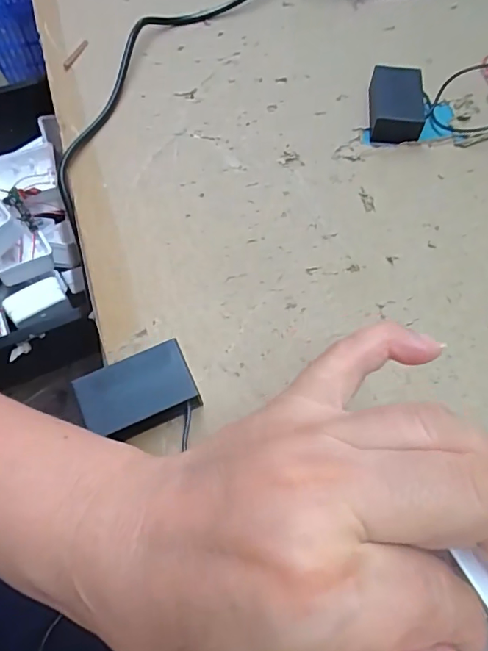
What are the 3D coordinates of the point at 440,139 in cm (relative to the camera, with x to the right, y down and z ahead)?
(11.8, -11.2, 29.6)

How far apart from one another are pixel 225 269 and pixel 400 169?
0.403 ft

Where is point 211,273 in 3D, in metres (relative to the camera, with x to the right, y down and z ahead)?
(-0.017, -0.027, 0.252)

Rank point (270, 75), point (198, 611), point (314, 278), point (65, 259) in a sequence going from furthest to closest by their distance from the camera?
1. point (65, 259)
2. point (270, 75)
3. point (314, 278)
4. point (198, 611)

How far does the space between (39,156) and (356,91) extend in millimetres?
395

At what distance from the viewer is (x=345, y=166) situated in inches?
11.38

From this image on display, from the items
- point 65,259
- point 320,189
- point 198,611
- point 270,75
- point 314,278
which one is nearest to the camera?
point 198,611

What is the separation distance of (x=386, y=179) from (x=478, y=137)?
0.067 meters

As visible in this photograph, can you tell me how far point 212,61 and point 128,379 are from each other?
24.2cm

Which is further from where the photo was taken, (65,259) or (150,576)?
(65,259)

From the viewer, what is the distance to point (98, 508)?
0.146 metres

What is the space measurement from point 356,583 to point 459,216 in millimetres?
220

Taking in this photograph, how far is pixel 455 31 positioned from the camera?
346mm

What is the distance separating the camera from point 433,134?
0.297 metres

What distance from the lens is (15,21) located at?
1.418m

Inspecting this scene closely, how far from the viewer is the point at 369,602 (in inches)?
4.24

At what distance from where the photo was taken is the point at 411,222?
0.268 meters

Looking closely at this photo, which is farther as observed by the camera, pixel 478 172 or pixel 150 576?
pixel 478 172

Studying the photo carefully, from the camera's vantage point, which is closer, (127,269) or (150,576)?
(150,576)

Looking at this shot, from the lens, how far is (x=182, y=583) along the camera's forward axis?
0.120m

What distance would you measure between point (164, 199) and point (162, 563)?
0.659 feet

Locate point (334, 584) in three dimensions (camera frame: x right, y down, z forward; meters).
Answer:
(0.019, 0.055, 0.106)

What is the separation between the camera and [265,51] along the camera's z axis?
1.112ft
